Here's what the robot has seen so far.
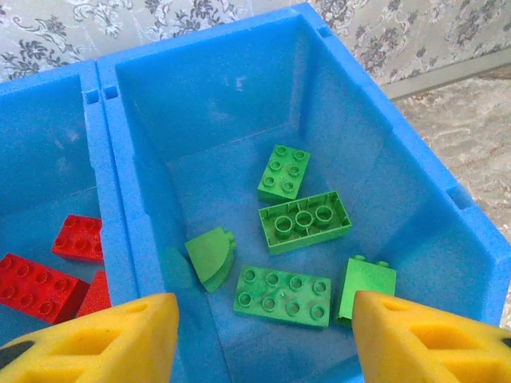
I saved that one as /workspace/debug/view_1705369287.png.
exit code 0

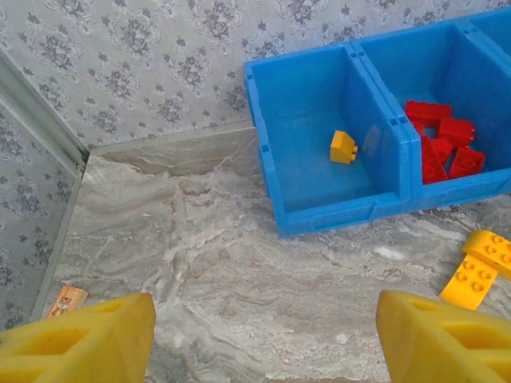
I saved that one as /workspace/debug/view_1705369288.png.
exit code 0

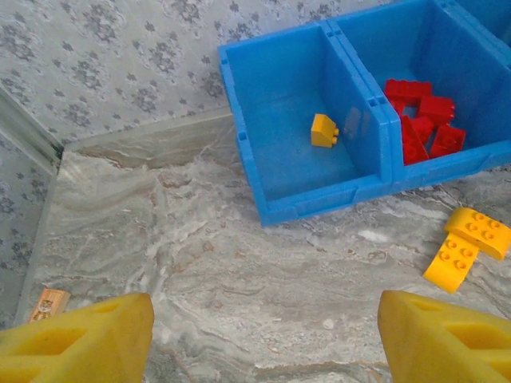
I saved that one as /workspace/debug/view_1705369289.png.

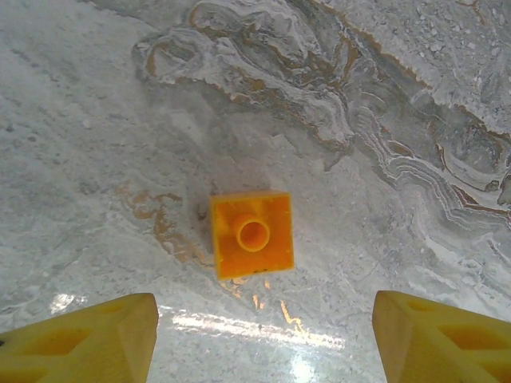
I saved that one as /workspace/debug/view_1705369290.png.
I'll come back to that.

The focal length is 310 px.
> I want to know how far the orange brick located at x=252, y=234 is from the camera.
About 5.1 inches from the camera.
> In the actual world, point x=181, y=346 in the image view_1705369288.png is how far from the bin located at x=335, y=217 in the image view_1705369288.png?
Around 8.8 inches, point to point.
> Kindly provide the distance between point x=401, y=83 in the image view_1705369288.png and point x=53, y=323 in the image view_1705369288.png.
Around 21.1 inches.
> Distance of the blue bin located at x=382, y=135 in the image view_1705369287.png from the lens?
6.9 inches.
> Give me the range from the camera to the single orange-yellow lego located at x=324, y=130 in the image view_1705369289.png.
Close to 16.8 inches.
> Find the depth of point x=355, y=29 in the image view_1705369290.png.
About 5.9 inches.
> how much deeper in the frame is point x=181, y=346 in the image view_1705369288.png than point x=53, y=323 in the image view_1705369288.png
Close to 10.7 inches.
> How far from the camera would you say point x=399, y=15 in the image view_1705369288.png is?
I'd say 17.3 inches.
